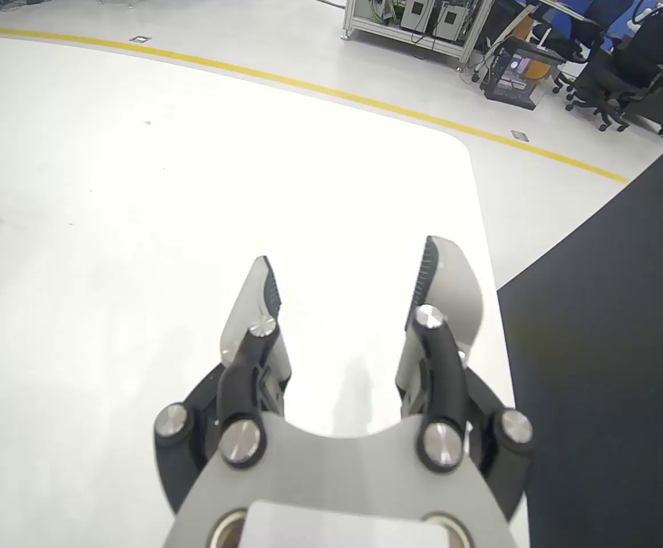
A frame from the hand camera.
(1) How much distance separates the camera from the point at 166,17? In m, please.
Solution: 2.35 meters.
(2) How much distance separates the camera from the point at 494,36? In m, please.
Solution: 2.28 meters.
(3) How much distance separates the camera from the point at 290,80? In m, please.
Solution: 1.97 meters.
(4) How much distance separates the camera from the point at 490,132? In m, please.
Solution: 1.98 meters.
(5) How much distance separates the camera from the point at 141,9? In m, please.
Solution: 2.41 meters.
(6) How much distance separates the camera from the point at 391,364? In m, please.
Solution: 0.24 meters.
